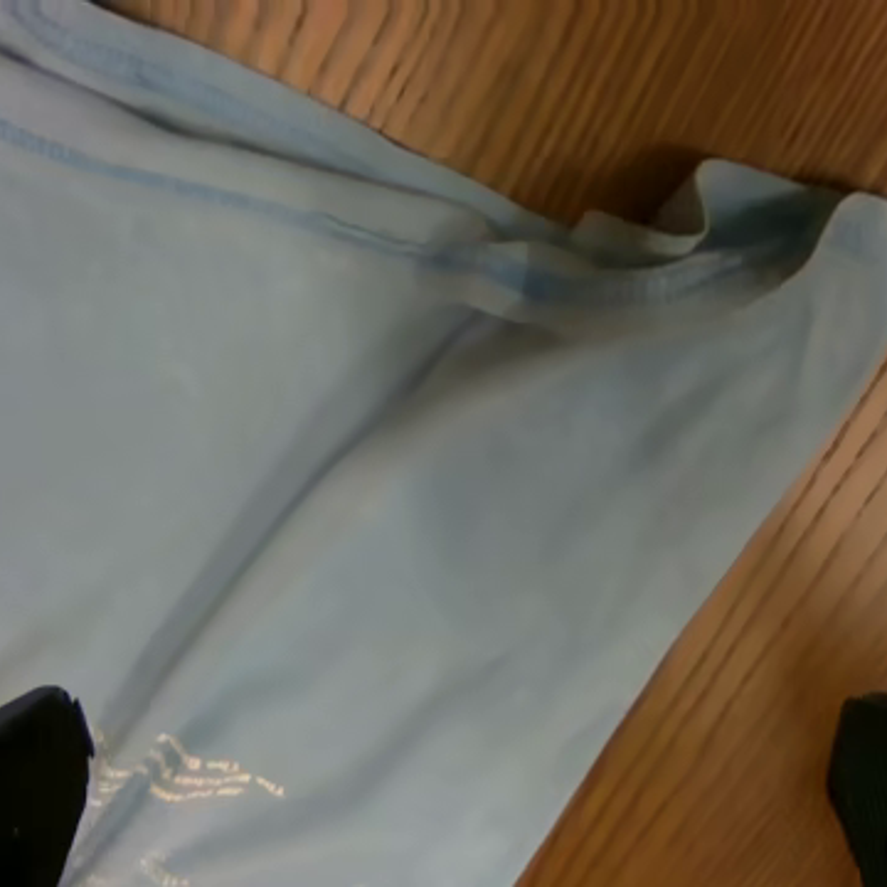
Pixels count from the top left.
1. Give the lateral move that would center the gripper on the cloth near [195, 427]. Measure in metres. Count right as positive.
-0.08
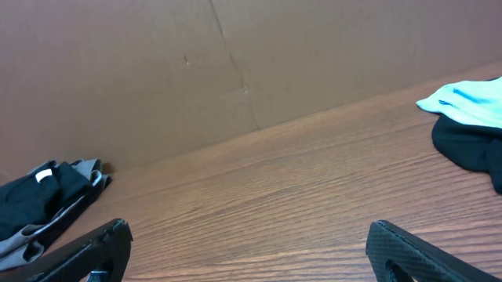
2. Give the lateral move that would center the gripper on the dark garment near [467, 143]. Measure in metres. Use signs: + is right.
0.29
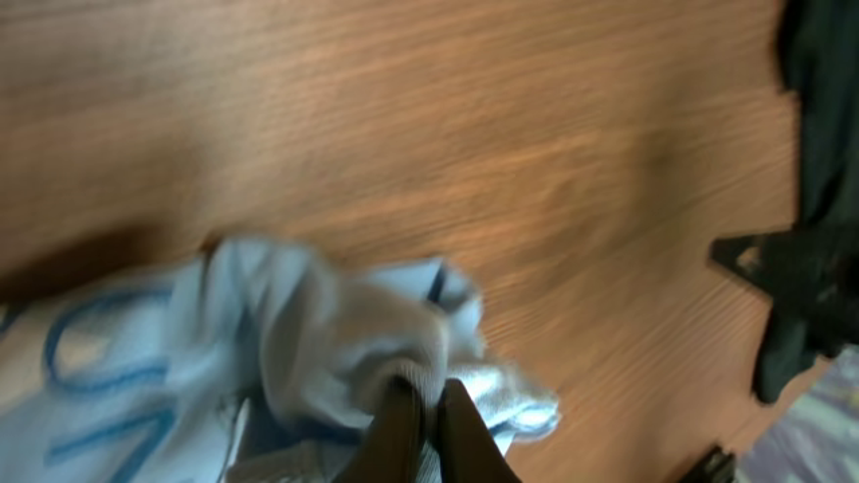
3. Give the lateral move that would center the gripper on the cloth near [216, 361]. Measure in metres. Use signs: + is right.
-0.07
